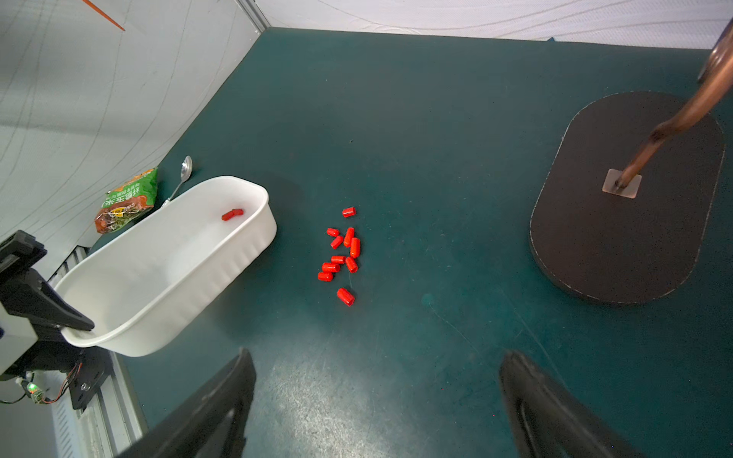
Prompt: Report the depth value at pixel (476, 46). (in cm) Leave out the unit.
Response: 43.7

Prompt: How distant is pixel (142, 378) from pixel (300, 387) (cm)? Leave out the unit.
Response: 28.7

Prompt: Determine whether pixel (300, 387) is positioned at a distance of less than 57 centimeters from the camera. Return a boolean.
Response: true

